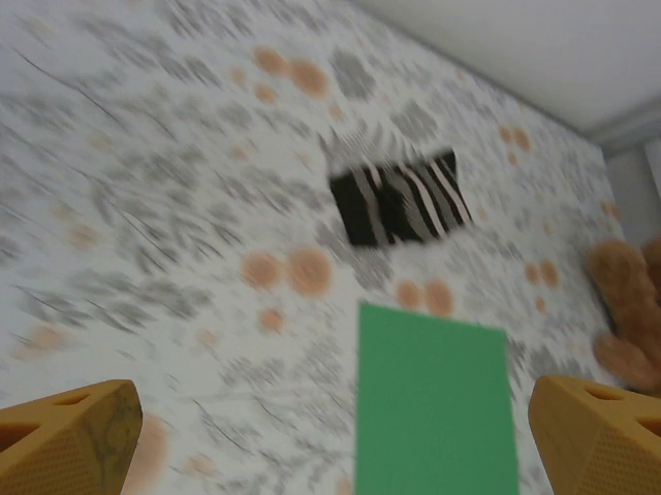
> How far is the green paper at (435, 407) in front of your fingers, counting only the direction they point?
20 cm
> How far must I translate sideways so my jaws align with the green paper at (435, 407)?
right 9 cm
